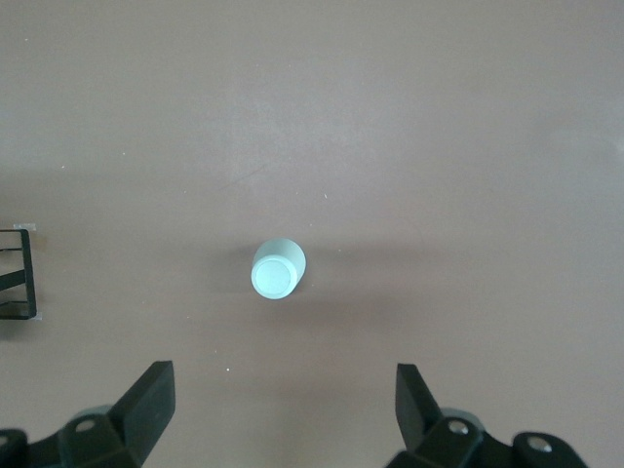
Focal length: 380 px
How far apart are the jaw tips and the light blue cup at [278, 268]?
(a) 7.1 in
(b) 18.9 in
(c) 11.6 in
c
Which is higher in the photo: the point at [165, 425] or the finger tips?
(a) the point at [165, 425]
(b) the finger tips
b
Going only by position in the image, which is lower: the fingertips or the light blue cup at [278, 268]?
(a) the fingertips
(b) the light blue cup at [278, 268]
a
